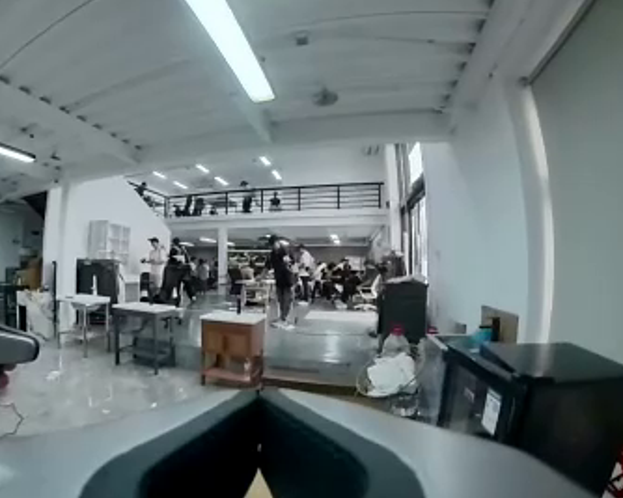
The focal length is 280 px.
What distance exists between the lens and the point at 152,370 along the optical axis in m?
2.878

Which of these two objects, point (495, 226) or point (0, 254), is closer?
point (495, 226)

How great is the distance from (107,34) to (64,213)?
11.226ft

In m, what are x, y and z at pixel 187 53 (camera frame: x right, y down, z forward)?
(-0.888, -1.511, 1.740)

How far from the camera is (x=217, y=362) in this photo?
299.2cm

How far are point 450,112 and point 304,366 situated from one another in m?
3.067

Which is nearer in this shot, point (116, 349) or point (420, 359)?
point (420, 359)

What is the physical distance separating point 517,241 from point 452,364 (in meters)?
1.369

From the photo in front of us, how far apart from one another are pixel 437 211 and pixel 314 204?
9.563 ft

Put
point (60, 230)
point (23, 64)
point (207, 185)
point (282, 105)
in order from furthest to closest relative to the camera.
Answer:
point (207, 185) > point (60, 230) > point (282, 105) > point (23, 64)

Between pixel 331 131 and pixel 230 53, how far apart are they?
170.3cm

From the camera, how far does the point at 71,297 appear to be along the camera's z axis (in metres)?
3.084

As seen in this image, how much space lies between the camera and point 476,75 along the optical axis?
1.934 meters

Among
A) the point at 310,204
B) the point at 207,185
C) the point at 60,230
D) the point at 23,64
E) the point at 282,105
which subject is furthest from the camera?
the point at 310,204

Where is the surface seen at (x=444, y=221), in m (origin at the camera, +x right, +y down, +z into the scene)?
(1.633, -0.336, 3.363)

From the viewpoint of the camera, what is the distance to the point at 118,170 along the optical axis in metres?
3.289

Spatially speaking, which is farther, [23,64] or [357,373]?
[357,373]

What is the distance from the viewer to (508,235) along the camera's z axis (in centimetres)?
189.9

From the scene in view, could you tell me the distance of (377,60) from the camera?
2034mm

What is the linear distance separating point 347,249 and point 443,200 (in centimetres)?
294.9

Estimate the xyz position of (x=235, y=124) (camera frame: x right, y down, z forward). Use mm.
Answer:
(-822, -1429, 2941)

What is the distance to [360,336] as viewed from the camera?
427.1cm

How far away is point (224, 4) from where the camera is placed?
105.8 cm
